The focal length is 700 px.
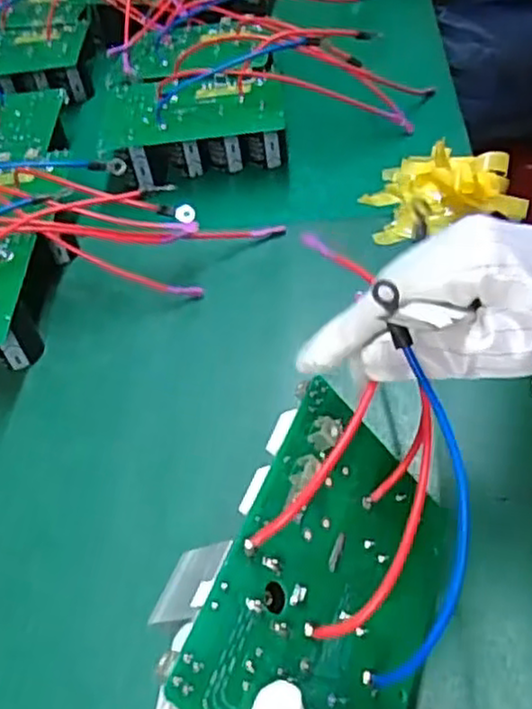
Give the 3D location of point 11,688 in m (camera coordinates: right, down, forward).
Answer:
(-0.124, 0.162, 0.360)

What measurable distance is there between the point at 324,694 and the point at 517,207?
1.290 feet

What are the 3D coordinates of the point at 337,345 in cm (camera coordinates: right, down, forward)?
(3.2, -0.5, 30.8)

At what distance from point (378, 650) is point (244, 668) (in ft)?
0.243

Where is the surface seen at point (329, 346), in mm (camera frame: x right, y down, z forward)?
(29, -5, 311)

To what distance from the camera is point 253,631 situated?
0.879 ft

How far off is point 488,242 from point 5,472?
323 mm

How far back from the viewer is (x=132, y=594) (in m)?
0.382

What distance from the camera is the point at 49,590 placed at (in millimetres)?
389

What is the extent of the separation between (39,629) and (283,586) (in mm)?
161

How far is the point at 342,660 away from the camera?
0.295 meters

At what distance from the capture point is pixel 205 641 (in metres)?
0.252

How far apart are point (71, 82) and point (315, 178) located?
0.967 ft

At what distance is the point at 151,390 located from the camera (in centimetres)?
47.6

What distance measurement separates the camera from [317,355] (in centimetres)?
31.3

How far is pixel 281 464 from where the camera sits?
0.306 m

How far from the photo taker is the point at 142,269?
1.766 feet

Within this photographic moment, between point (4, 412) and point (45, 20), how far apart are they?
477 millimetres
